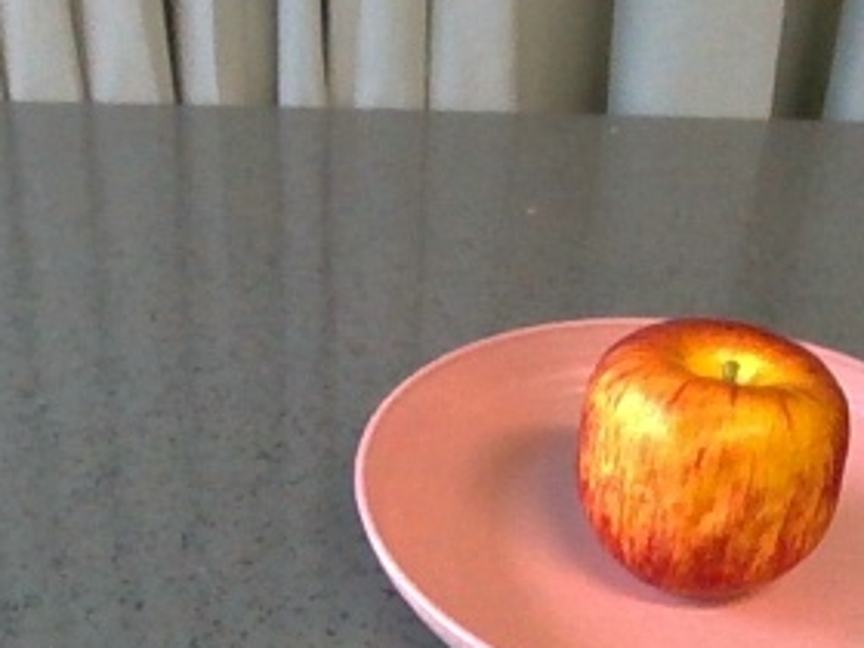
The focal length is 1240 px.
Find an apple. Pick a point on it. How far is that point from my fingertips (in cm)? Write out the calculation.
Where the fingertips would meet: at (487, 641), depth ~ 10.2 cm
Apple: at (711, 418), depth ~ 30.0 cm
Ahead = object depth - fingertip depth = 30.0 - 10.2 = 19.8 cm
Right of the fingertips ~ 7.2 cm
Down from the fingertips ~ -1.3 cm
Total distance = sqrt(ahead**2 + right**2 + down**2) = sqrt(19.8**2 + 7.2**2 + (-1.3)**2) = 21.1 cm
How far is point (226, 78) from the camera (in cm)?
72.4
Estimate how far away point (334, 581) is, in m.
0.34
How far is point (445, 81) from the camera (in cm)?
72.7
